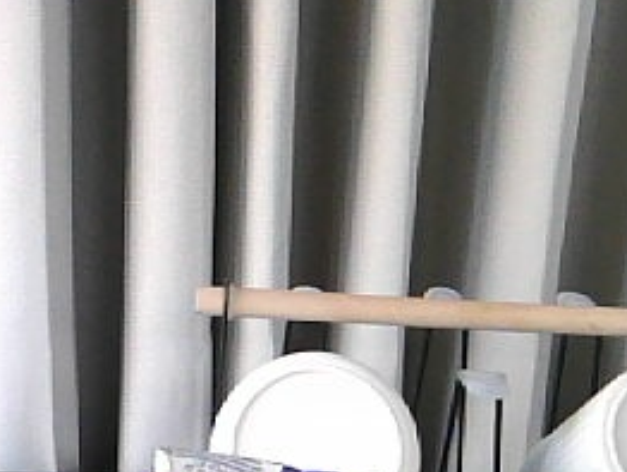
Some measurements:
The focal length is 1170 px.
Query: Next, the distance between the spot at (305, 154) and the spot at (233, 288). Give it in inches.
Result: I get 5.1 inches.
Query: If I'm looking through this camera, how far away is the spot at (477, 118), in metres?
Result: About 0.658 metres from the camera.
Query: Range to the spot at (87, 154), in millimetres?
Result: It's 670 millimetres away.
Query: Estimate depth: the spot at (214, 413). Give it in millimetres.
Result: The spot at (214, 413) sits about 695 millimetres away.
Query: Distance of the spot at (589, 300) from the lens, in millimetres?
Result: It's roughly 689 millimetres from the lens.
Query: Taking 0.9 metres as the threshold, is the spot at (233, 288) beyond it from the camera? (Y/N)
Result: N.
